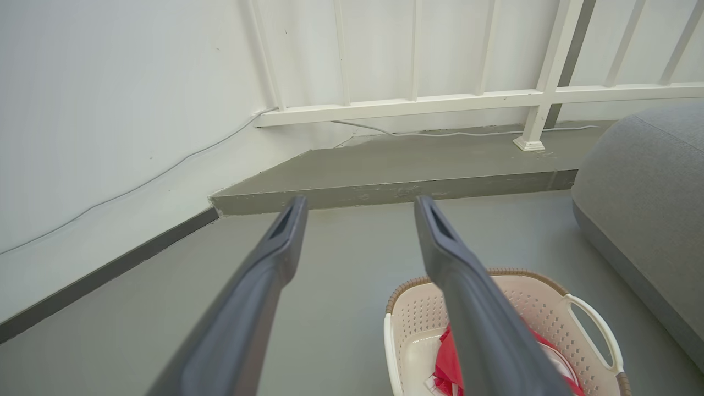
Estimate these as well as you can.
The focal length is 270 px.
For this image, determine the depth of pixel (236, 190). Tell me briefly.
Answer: About 0.81 m.
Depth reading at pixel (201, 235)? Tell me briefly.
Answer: 0.78 m, roughly.
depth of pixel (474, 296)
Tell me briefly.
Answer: The depth is 0.07 m.
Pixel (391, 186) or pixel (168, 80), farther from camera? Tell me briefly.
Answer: I think pixel (391, 186).
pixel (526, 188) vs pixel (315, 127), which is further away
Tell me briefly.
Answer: The more distant is pixel (315, 127).
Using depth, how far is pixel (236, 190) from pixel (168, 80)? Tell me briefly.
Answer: They're about 0.34 m apart.
